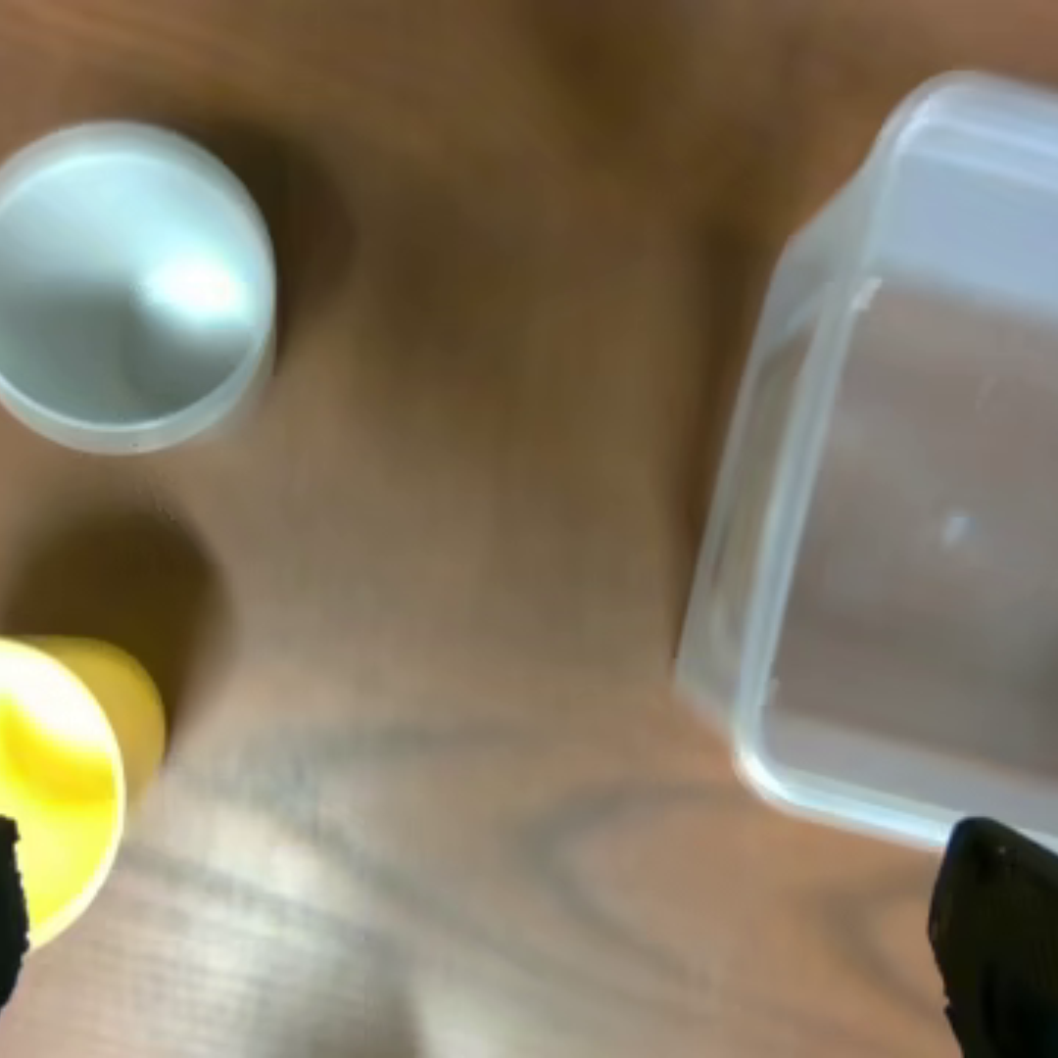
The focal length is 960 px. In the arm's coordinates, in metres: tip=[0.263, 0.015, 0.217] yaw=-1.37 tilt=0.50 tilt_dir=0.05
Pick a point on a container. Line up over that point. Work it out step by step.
Container: pixel (1041, 612)
Where the gripper would land: (402, 659)
Error right in the picture ≈ 0.224 m
Error up in the picture ≈ 0.019 m
Picture right, in the arm's axes = (cos(yaw), sin(yaw)) = (cos(-1.37), sin(-1.37)) = (0.199, -0.980)
Picture up, in the arm's axes = (-sin(yaw), cos(yaw)) = (0.980, 0.199)
Move = error right * picture right + error up * picture up = 0.224 * (0.199, -0.980) + 0.019 * (0.980, 0.199) = (0.063, -0.216) m
Goal = tip + move = (0.263, 0.015) + (0.063, -0.216) = (0.326, -0.201) m
Length of the move = sqrt(0.063^2 + (-0.216)^2) = 0.225 m
Lined up to begin with (within 0.02 m)? 0.225 >= 0.02, so no
